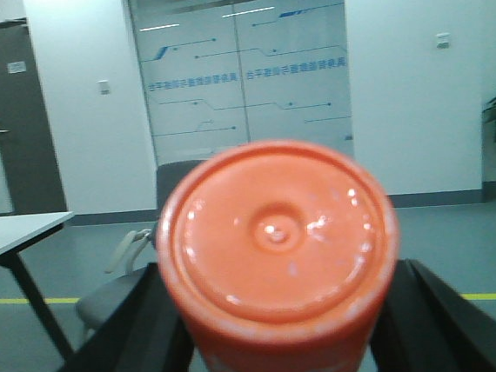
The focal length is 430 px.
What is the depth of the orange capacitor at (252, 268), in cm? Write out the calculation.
True size ≈ 4.6 cm
Endpoints: (159, 268), (393, 268)
Apparent size = 393 - 159 = 234 px
Distance from the camera = focal length * true size / apparent size = 430 * 4.6 / 234 = 8.5 cm
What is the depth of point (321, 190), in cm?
9.5
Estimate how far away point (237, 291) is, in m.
0.082
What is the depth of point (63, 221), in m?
1.479
